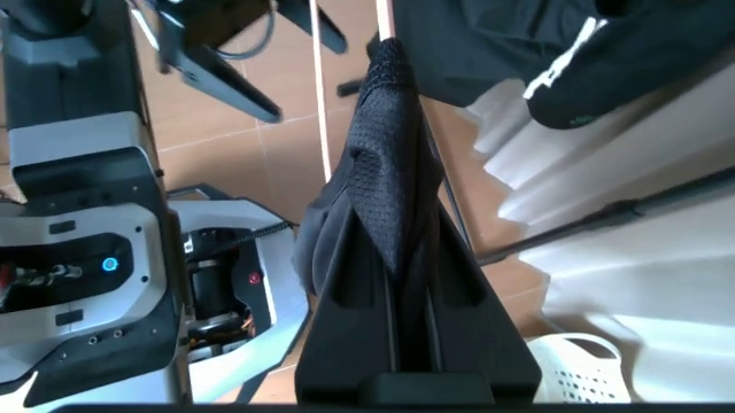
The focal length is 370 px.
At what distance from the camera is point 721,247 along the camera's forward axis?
0.67 meters

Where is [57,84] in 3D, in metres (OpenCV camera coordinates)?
(-0.385, -0.154, 0.447)

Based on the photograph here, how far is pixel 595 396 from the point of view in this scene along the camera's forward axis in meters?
0.99

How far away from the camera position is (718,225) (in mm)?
626

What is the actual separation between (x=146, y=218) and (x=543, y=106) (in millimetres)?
649

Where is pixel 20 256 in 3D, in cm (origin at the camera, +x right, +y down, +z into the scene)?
(-38.5, 5.4, 39.9)

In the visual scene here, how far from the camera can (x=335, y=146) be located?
131.4 centimetres

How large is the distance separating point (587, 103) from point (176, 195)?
98.8 cm

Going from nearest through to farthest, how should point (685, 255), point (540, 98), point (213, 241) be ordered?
1. point (540, 98)
2. point (685, 255)
3. point (213, 241)

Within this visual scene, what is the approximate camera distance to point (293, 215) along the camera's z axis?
1236 mm

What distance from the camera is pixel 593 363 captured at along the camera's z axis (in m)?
0.95

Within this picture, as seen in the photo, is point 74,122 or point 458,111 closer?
point 74,122

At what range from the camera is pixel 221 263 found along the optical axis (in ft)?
3.22

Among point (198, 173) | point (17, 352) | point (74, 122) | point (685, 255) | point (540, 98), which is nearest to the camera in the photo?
point (17, 352)

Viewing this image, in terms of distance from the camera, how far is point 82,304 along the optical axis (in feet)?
1.34

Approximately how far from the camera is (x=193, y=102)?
1.29 metres

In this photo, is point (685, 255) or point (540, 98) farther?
point (685, 255)

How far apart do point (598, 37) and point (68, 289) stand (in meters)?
0.71

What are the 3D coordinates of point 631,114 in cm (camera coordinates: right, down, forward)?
(51.6, -18.4, 71.3)

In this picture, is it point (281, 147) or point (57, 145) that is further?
point (281, 147)

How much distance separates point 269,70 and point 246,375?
3.379 ft

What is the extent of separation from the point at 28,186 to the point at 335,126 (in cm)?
99.1

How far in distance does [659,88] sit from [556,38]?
255 mm
